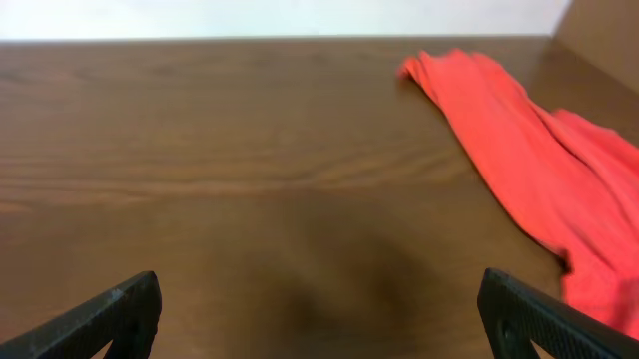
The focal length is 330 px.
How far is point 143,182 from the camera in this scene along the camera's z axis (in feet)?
0.99

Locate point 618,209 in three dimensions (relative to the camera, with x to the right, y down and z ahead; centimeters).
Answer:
(28.9, 3.1, 30.8)

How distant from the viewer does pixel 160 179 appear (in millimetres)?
307

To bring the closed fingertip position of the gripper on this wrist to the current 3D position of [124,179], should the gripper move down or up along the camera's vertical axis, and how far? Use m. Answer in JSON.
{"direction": "up", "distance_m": 0.033}

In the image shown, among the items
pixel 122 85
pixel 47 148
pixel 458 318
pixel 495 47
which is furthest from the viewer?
pixel 495 47

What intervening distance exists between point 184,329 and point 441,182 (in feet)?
0.84

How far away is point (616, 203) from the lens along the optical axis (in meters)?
0.31

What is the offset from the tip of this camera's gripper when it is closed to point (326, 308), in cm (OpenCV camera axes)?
(0.8, 5.8, 13.4)

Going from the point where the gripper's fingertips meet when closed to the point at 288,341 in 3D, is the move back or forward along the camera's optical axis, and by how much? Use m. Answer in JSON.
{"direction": "forward", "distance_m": 0.118}

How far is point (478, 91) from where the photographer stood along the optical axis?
0.41m

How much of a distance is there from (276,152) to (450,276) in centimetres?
20.1

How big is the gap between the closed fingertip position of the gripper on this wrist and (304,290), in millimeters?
150

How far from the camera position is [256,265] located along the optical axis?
249 millimetres

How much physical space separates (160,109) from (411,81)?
335 mm

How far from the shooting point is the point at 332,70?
471 mm

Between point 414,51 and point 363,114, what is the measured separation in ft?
0.69

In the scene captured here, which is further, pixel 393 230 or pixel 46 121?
pixel 46 121

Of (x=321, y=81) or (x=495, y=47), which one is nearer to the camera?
(x=321, y=81)

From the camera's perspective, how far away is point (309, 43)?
0.53 meters

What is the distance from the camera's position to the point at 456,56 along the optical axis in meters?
0.47

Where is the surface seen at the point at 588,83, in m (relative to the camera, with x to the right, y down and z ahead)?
(0.409, -0.143, 0.482)

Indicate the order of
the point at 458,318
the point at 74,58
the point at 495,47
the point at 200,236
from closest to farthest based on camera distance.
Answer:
1. the point at 458,318
2. the point at 200,236
3. the point at 74,58
4. the point at 495,47

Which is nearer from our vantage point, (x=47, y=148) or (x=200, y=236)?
(x=200, y=236)

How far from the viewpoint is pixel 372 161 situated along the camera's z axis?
33.9 cm

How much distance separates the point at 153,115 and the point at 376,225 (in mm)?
284

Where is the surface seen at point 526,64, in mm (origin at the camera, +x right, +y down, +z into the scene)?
(339, -184, 518)

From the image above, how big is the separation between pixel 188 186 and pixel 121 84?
0.719ft
